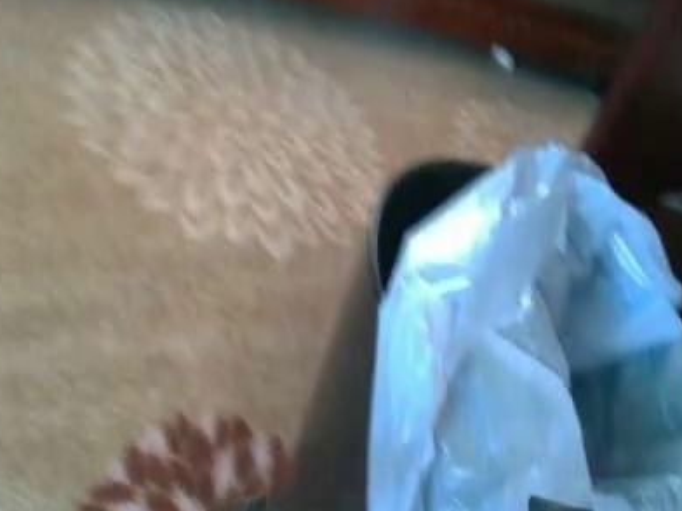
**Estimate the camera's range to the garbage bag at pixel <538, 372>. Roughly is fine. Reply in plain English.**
The camera is 25 cm from the garbage bag at pixel <538, 372>.

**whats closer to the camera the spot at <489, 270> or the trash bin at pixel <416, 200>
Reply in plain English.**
Pretty sure it's the spot at <489, 270>.

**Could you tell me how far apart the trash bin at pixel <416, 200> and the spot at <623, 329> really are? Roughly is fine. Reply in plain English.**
Just about 15 cm.

